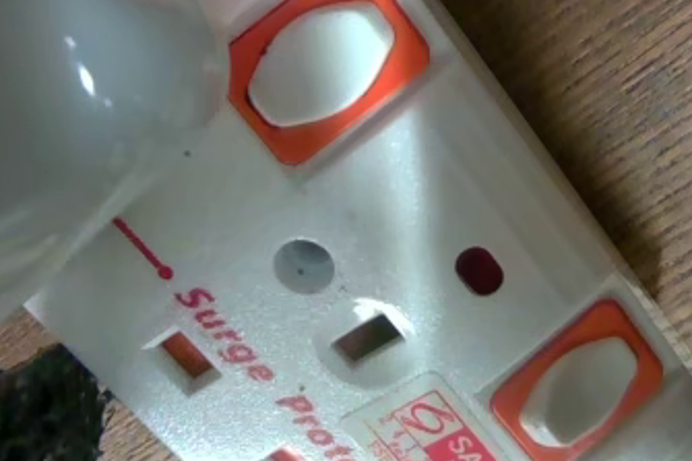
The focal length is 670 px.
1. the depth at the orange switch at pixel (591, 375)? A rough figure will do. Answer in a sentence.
It's roughly 9cm from the lens.
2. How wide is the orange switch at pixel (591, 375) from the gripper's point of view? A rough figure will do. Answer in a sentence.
It measures about 2cm.
